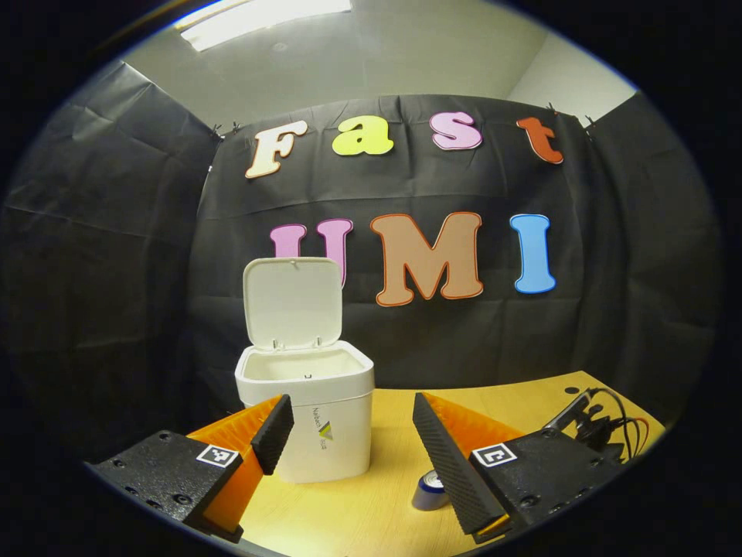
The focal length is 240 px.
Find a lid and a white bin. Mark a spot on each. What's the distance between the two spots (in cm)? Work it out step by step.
Lid: at (292, 285), depth ≈ 42.9 cm
White bin: at (303, 364), depth ≈ 43.4 cm
Gap in the image plane ≈ 17.4 cm
Depth gap = 43.4 − 42.9 = 0.5 cm
Total distance = √(gap in the image plane² + depth gap²) = √(17.4² + 0.5²) = 17.4 cm
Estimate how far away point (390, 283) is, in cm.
71.2
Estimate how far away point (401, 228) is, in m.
0.68
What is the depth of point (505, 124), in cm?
58.1
